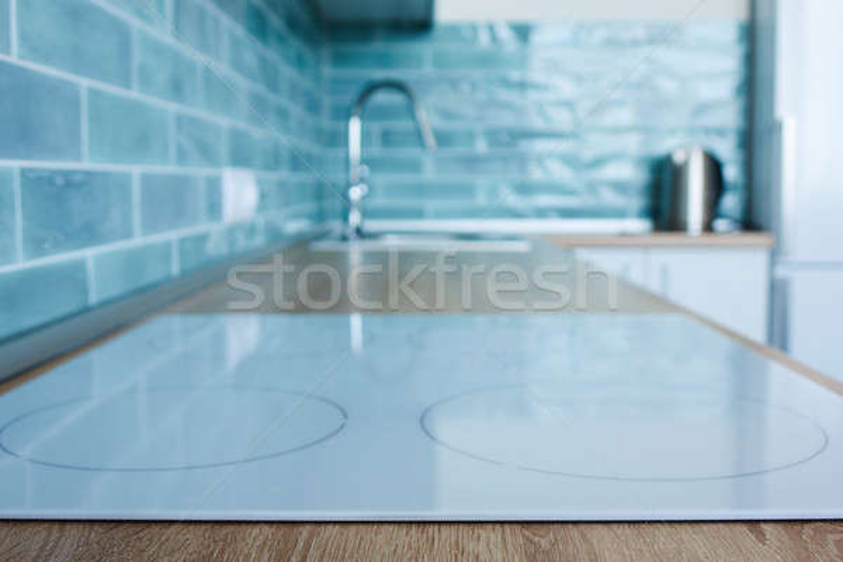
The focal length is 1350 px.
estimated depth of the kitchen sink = 10.3 ft
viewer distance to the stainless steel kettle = 11.6 ft
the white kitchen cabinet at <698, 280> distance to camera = 11.2 ft
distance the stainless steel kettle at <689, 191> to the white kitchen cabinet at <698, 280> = 0.9 ft
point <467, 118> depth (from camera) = 12.2 ft
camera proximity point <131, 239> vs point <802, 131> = point <131, 239>
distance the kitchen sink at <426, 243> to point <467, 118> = 2.3 ft
